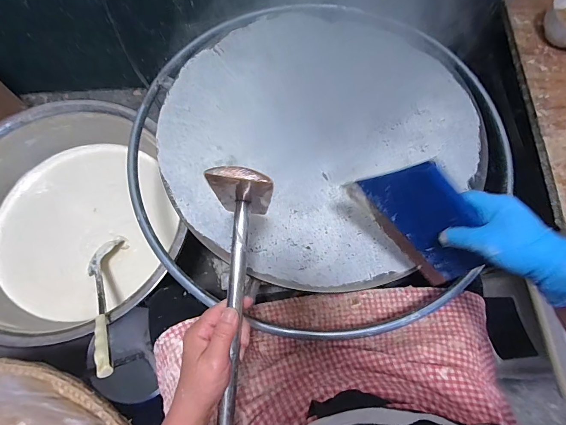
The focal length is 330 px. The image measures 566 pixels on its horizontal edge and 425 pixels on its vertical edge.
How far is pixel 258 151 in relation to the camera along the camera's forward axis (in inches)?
23.19

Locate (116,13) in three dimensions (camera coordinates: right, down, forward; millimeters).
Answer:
(-484, -576, 997)

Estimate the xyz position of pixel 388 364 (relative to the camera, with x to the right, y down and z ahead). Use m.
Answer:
(0.163, 0.235, 0.495)

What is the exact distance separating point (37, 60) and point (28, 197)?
2.131 ft

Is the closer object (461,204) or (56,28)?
(461,204)

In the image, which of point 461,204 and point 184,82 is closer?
point 461,204

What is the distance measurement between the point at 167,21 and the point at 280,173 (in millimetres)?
795

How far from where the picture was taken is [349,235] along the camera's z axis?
527 mm

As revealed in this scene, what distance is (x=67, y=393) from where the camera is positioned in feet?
1.848

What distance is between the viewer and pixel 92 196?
82.5cm

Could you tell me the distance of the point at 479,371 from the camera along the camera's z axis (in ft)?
1.649

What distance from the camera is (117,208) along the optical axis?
2.738 feet

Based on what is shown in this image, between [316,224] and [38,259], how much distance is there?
683 millimetres

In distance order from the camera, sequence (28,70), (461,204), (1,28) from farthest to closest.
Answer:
(28,70), (1,28), (461,204)

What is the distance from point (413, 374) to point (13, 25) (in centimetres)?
142.2

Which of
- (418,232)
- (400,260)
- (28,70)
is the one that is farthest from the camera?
(28,70)

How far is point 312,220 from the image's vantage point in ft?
1.758

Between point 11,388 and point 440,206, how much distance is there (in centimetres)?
73.8

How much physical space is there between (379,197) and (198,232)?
285 mm

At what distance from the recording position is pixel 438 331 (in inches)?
21.51

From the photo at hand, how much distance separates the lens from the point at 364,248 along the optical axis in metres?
0.520

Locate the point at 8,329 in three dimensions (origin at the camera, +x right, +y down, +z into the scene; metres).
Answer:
(-0.526, 0.226, 0.635)

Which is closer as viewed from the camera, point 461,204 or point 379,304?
point 461,204
